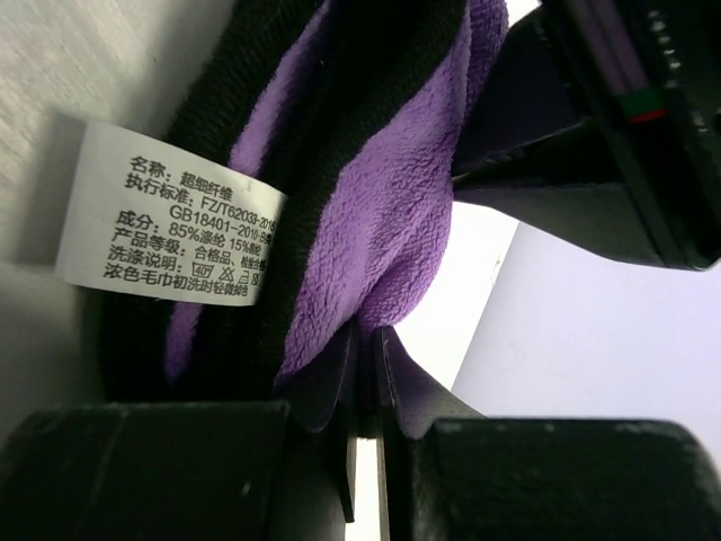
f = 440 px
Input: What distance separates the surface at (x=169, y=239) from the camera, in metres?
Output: 0.07
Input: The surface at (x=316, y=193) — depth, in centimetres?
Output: 9
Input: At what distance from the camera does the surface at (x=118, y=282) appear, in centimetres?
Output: 6
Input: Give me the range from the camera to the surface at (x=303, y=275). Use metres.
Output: 0.09
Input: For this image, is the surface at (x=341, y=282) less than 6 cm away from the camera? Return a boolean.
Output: false
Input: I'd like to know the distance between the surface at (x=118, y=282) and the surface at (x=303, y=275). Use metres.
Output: 0.04
